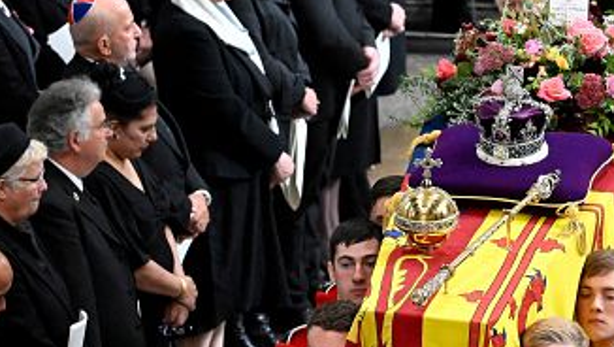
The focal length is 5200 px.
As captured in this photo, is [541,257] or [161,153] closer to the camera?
[541,257]

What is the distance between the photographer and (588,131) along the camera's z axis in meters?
16.2

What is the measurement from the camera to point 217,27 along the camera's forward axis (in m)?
21.6

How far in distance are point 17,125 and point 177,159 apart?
1.00 m

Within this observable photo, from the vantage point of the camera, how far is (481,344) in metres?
13.8

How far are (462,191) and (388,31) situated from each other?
32.0 feet

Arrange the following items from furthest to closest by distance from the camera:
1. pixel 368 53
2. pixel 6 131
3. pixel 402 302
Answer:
pixel 368 53 > pixel 6 131 > pixel 402 302

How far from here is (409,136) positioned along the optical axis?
28284 millimetres

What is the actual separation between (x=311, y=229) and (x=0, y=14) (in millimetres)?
3944

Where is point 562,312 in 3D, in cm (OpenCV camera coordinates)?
(72, 39, 1457)

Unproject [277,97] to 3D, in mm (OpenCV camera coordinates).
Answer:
(-125, -327, 22282)

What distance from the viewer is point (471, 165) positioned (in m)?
15.3

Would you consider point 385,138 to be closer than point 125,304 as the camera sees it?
No

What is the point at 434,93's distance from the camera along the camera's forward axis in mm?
16503

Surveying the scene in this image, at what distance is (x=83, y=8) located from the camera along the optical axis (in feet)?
67.3

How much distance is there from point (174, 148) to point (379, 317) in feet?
21.1

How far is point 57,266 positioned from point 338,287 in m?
1.91

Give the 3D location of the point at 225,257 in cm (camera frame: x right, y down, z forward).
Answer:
(-35, 36, 2220)

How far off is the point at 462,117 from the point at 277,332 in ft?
24.2

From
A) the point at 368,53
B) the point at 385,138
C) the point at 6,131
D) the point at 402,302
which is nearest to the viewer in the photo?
the point at 402,302

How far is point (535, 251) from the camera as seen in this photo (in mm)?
14551

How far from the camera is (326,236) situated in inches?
978
